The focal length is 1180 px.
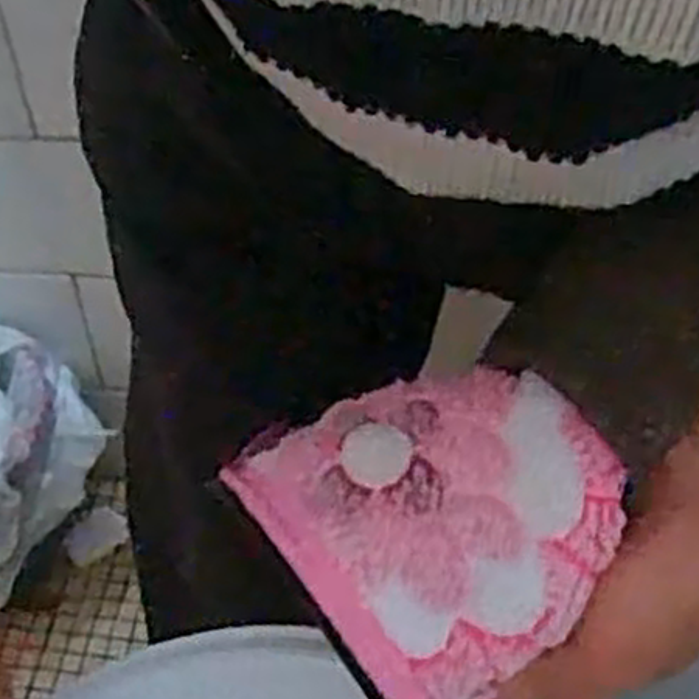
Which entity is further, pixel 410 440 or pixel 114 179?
pixel 114 179

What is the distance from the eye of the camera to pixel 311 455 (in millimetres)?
373

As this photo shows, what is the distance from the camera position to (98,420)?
1108 mm

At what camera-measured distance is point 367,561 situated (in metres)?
0.343

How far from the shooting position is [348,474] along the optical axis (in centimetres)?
35.8

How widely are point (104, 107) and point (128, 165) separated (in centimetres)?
2.8

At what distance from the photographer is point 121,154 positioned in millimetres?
540

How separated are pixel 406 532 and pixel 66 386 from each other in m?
0.807

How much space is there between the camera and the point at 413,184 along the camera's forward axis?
366 mm

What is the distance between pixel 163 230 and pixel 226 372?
0.233 feet

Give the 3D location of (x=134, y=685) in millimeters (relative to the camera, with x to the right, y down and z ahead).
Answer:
(-77, 121, 421)

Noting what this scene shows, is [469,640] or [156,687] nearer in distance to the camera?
[469,640]

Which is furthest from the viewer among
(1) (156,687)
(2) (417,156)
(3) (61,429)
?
(3) (61,429)

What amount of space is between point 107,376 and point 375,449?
2.651ft

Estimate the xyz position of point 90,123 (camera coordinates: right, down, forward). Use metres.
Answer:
(-0.119, -0.104, 0.540)

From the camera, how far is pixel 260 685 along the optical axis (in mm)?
418

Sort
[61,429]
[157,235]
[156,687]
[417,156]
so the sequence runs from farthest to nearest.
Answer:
[61,429], [157,235], [156,687], [417,156]

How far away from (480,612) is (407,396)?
74 mm

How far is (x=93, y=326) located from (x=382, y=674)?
2.761 feet

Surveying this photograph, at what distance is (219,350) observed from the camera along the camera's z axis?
21.30 inches

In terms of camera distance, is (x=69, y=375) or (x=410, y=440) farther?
(x=69, y=375)

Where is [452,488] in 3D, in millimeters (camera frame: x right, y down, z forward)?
(30, 41, 345)

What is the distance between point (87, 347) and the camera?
3.687ft
